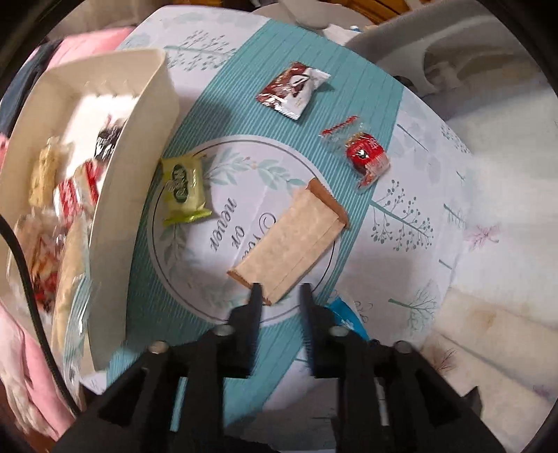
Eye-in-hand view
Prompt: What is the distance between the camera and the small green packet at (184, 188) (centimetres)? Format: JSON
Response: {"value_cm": 17.3}

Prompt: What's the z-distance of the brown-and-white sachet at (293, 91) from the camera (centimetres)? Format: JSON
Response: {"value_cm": 18.5}

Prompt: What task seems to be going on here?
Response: The gripper seems to be moving small packaged items between the table and the open box.

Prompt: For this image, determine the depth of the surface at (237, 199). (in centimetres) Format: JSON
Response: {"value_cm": 19.4}

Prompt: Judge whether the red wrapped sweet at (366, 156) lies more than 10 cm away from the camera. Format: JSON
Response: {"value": true}

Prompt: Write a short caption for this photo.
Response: A gripper hovers above a patterned tablecloth scattered with small packets, beside an open box of more items.

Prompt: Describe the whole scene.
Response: A black gripper is seen from above a table covered with a blue and white patterned cloth. A tan rectangular item lies near the middle, with several small wrapped packets around it. An open box holding more packaged items stands on the left, and pale crumpled fabric is on the right.

